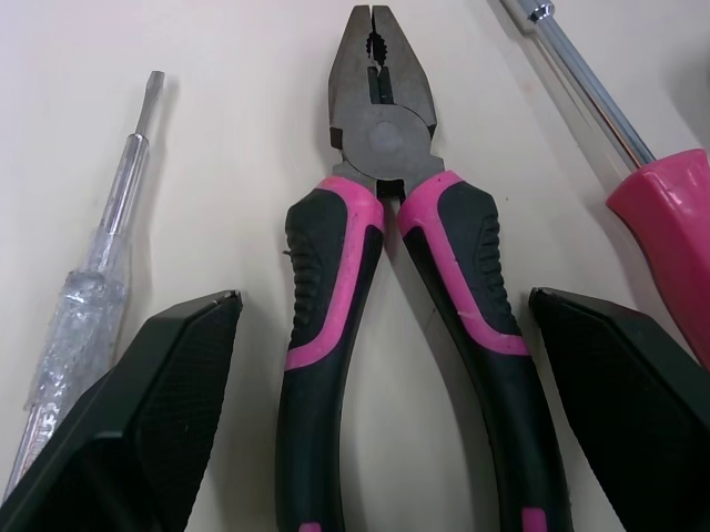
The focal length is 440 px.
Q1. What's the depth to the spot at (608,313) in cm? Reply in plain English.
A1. Relative to the camera, the spot at (608,313) sits at a depth of 7.3 cm.

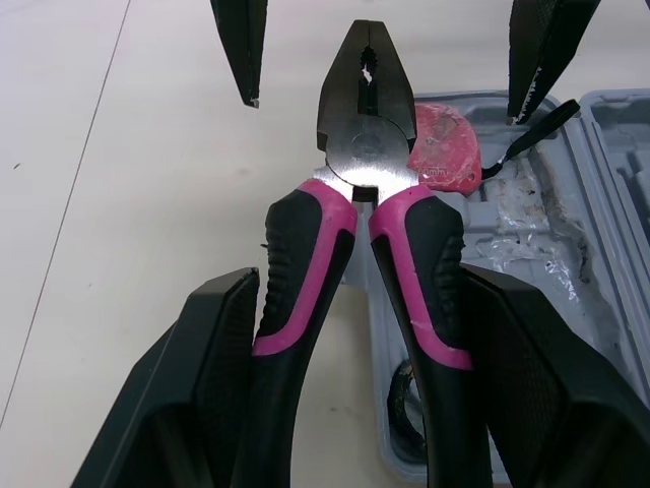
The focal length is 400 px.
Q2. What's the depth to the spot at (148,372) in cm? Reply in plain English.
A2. Relative to the camera, the spot at (148,372) sits at a depth of 6.1 cm.

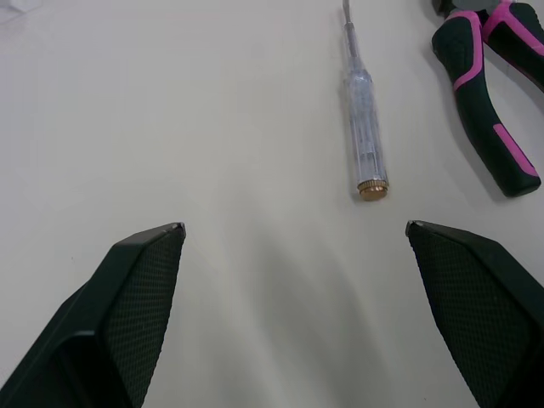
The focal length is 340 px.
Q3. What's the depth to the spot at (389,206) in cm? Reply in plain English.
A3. Relative to the camera, the spot at (389,206) sits at a depth of 15.7 cm.

